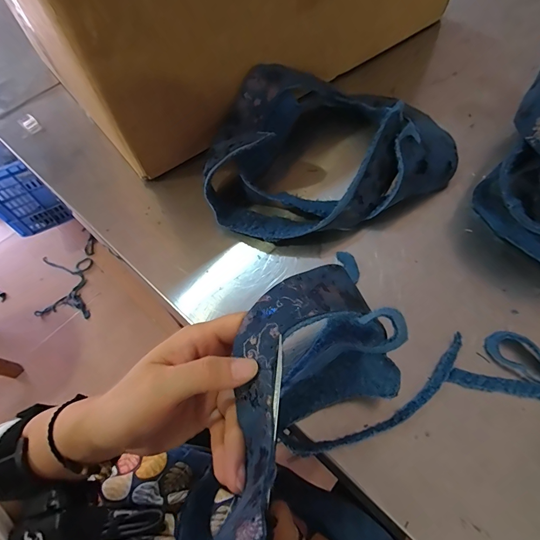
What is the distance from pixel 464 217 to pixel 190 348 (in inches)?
11.19

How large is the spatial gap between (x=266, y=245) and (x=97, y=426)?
19.5 centimetres

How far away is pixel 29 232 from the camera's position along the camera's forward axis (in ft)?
4.074

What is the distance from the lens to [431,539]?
21.3 centimetres

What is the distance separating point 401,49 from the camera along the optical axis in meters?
0.500

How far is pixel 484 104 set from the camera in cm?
42.6

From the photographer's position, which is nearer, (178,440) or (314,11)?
(178,440)

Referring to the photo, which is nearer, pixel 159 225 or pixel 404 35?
pixel 159 225

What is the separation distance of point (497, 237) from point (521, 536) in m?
0.230

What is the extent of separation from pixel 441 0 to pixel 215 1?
397mm

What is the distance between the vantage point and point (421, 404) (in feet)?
0.802

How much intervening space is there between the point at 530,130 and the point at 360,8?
243mm

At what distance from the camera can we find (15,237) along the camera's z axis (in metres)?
1.461

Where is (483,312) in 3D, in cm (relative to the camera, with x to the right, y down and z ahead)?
(17.6, 3.5, 28.4)

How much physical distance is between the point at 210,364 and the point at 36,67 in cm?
56.2

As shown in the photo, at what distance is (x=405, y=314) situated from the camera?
0.284 metres

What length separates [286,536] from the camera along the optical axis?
0.203 meters

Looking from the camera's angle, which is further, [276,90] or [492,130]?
[492,130]

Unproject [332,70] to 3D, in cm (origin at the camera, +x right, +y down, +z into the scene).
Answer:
(7.9, -25.3, 43.9)

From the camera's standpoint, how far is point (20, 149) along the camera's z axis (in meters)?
0.433

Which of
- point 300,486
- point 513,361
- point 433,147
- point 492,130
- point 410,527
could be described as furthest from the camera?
point 300,486

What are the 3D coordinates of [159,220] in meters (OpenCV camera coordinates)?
(-0.113, -0.050, 0.355)

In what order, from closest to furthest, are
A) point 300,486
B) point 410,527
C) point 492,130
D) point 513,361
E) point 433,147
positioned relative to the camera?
1. point 410,527
2. point 513,361
3. point 433,147
4. point 492,130
5. point 300,486
